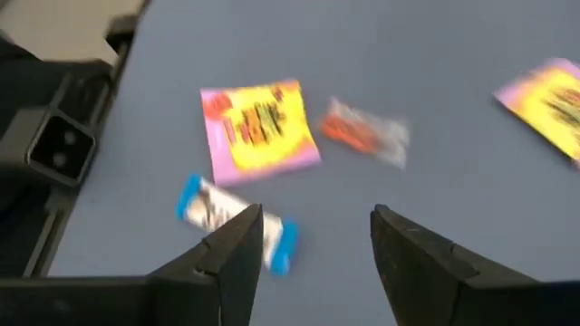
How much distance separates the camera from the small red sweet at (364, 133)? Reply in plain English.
The small red sweet at (364, 133) is at a depth of 23.0 centimetres.

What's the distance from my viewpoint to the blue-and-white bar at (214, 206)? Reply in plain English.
The depth of the blue-and-white bar at (214, 206) is 20.0 centimetres.

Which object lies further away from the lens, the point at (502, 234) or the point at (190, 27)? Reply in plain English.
Comparing the point at (190, 27) and the point at (502, 234), the more distant object is the point at (190, 27).

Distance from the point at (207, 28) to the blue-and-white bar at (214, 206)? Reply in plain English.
The distance of the blue-and-white bar at (214, 206) from the point at (207, 28) is about 19.1 centimetres.

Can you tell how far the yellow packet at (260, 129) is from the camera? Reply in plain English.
The yellow packet at (260, 129) sits 22.7 centimetres from the camera.

